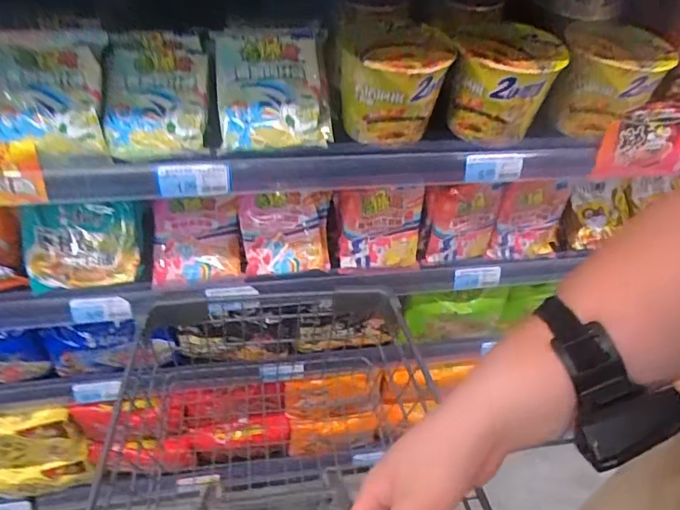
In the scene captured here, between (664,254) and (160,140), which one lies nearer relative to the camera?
(664,254)

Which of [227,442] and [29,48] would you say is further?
[227,442]

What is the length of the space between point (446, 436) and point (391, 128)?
0.39 m

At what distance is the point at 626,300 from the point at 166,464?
1004mm

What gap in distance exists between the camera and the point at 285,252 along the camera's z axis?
789 mm

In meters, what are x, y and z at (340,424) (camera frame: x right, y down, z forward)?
(0.000, 0.358, 1.129)

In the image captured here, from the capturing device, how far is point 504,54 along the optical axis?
643 mm

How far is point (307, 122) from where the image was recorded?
0.64 meters

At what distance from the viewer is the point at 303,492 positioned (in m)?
1.09

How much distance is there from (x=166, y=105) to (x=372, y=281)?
1.303ft

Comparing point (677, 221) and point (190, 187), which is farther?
point (190, 187)

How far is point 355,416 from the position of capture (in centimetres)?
112.3

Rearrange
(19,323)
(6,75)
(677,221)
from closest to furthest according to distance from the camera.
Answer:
(677,221) < (6,75) < (19,323)

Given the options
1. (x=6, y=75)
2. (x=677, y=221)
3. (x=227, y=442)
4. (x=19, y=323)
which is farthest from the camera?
(x=227, y=442)

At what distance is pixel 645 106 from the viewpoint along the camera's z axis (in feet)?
2.23

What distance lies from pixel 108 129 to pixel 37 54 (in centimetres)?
12.0

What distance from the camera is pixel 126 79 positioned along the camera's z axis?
0.65 meters

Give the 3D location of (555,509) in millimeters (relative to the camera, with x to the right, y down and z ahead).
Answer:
(495, 584, 1232)

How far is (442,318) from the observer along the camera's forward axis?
943mm

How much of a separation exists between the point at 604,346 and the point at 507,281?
540 mm

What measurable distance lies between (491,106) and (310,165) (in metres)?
0.23

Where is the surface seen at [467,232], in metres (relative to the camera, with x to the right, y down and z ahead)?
(0.193, -0.034, 0.817)

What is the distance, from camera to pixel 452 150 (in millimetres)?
682
